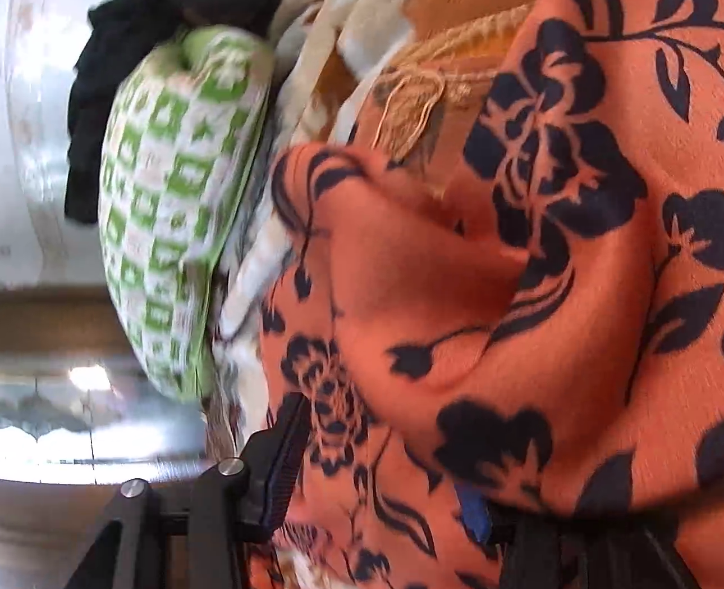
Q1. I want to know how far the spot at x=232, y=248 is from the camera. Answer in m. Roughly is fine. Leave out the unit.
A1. 0.38

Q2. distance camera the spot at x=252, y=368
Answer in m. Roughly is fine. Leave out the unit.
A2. 0.33

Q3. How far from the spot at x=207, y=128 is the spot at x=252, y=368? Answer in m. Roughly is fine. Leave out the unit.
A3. 0.23

